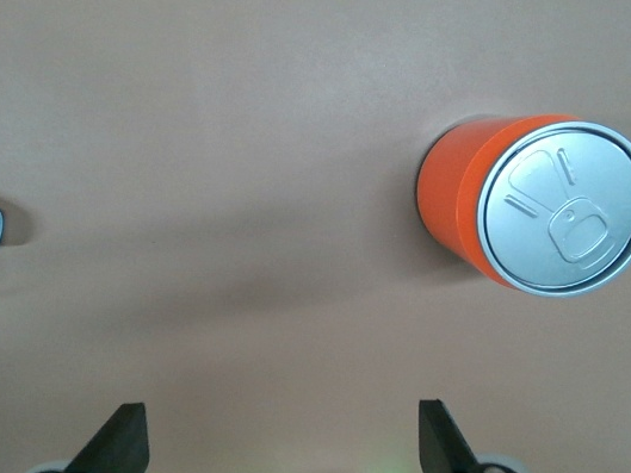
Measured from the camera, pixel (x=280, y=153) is 60.3 centimeters away.
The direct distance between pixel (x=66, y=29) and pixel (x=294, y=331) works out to 48.8 centimeters.
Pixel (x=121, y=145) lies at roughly 59.6 centimeters from the camera.
